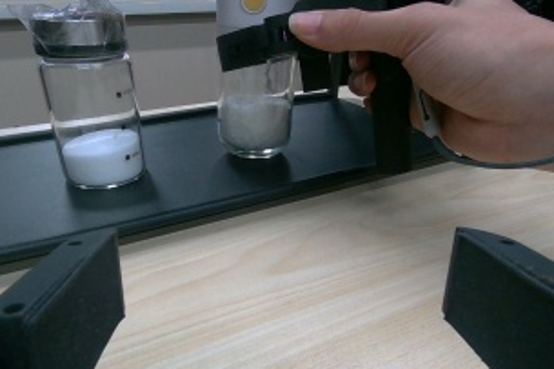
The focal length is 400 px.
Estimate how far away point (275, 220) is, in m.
0.255
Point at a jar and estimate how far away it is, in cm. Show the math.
Position in the image: (80, 44)
Edges: (48, 105), (134, 91)
Size in the image = sqrt((134 - 48)**2 + (105 - 91)**2) = 87 px
True size ~ 5.3 cm
Depth = focal length * true size / size in the image = 400 * 5.3 / 87 = 24.4 cm
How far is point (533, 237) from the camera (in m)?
0.237
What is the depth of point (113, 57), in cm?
24.0
